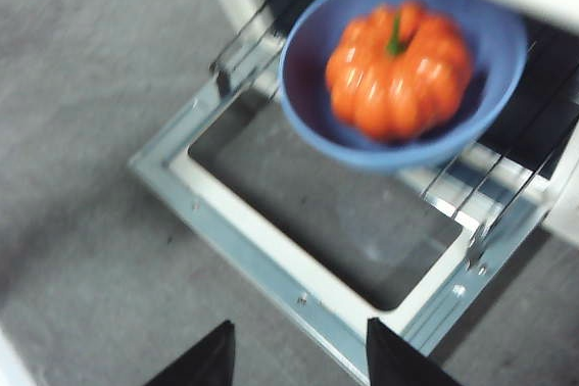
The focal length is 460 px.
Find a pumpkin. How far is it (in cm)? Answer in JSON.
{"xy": [398, 66], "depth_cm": 25.1}
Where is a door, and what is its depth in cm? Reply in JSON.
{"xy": [271, 256], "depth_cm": 33.6}
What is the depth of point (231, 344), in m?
0.114
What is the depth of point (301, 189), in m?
0.390
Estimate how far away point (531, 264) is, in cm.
32.3
